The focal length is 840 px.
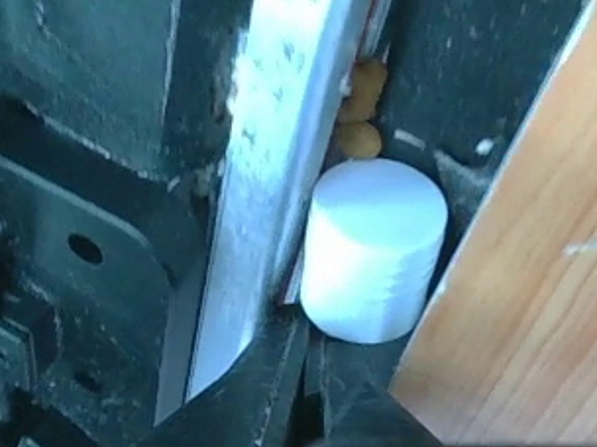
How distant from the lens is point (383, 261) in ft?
0.38

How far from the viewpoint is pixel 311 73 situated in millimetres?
97

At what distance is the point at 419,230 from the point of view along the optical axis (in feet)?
0.38

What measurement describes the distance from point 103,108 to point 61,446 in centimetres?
8.2

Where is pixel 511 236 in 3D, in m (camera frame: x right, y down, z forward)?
(0.025, 0.002, 0.098)

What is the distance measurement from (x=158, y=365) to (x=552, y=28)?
0.08 m

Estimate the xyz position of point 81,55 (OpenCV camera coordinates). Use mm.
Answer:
(-28, -22, 112)

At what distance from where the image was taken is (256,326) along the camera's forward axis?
13.4cm

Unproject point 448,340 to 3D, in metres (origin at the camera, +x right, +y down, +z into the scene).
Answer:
(0.021, 0.016, 0.116)

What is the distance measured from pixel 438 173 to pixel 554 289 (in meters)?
0.03

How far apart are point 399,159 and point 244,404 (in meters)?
0.05

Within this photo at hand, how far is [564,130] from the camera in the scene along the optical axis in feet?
0.28

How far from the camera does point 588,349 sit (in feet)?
0.34

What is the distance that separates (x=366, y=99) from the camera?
11.7cm

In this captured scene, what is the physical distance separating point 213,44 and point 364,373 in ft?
0.16

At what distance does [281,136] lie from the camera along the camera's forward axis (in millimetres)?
105

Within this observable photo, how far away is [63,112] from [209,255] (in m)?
0.03

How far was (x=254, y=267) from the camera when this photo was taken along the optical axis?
125 mm
